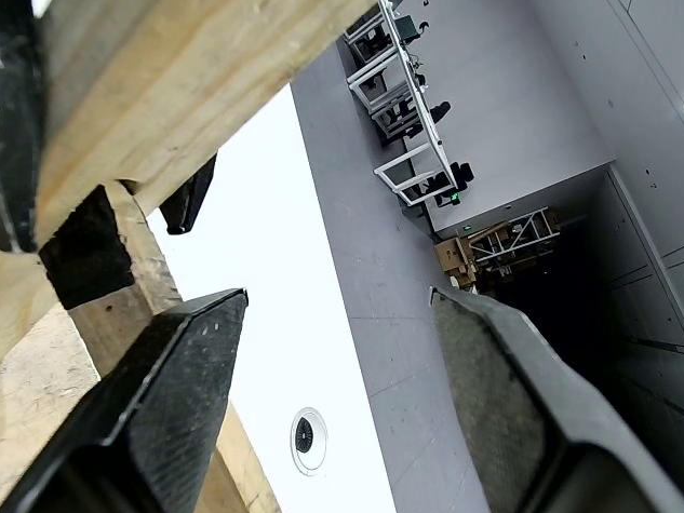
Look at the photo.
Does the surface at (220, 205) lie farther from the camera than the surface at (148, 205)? Yep.
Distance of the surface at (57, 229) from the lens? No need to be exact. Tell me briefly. Around 8 centimeters.
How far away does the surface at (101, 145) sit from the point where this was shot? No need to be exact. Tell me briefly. The surface at (101, 145) sits about 7 centimeters away.
